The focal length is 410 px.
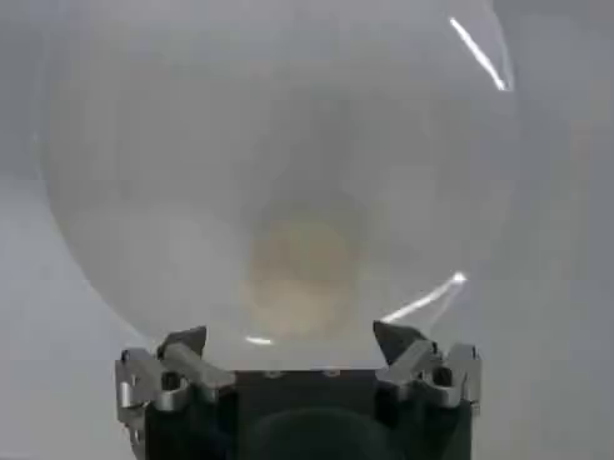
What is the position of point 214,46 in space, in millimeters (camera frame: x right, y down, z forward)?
(-59, -115, 254)

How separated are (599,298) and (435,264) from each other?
6.12 inches

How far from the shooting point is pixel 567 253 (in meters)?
0.34

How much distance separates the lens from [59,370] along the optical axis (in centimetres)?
25.9

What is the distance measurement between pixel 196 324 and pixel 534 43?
316mm

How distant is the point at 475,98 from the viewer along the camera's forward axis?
29.3 centimetres

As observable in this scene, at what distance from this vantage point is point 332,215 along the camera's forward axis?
0.951 ft

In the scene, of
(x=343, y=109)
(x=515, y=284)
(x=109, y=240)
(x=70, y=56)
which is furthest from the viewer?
(x=515, y=284)

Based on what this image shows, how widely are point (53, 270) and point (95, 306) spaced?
0.04 meters

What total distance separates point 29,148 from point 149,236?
0.301ft

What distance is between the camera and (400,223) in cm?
30.2

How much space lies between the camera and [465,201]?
30.7 centimetres

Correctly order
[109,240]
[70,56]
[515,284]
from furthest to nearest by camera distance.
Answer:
[515,284], [109,240], [70,56]

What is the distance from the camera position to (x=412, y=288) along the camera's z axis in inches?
12.29

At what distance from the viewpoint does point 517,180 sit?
0.32 metres

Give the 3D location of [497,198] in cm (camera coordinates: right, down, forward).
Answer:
(13.8, -2.3, 31.0)

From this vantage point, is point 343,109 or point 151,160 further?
point 343,109

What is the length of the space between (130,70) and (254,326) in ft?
0.61

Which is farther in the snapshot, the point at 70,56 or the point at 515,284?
the point at 515,284

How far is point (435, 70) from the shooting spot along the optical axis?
286 mm

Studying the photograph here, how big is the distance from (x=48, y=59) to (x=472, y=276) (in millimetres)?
321

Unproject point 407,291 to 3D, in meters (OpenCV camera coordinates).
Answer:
(0.074, 0.046, 0.312)
